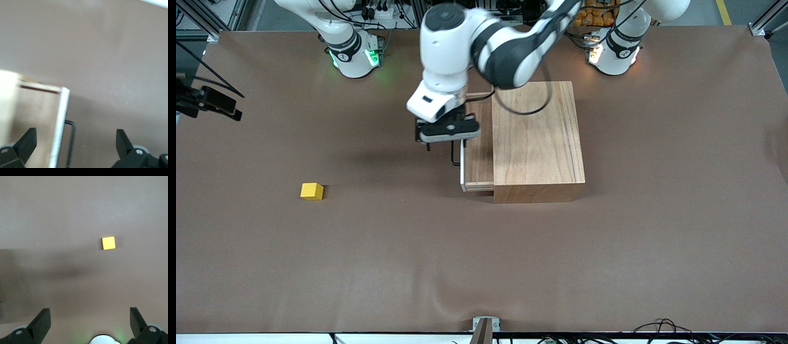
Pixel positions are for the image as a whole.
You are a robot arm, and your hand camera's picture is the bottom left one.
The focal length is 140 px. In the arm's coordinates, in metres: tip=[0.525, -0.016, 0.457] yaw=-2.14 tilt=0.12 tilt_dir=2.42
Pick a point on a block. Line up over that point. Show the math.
Block: pixel (108, 243)
Spot straight below the gripper: (97, 249)
Gap right in the picture ≈ 0.048 m
Gap up in the picture ≈ 0.032 m
Picture right, in the arm's axes = (cos(yaw), sin(yaw)) = (cos(-2.14), sin(-2.14)) = (-0.539, -0.842)
Picture up, in the arm's axes = (-sin(yaw), cos(yaw)) = (0.842, -0.539)
Move = gap right · picture right + gap up · picture up = 0.048 · (-0.539, -0.842) + 0.032 · (0.842, -0.539) = (0.001, -0.058) m
Target = tip + move = (0.525, -0.016) + (0.001, -0.058) = (0.526, -0.074) m
Distance to move = √(0.001² + (-0.058)²) = 0.058 m
Lined up to begin with (within 0.02 m)? 0.058 ≥ 0.02, so no
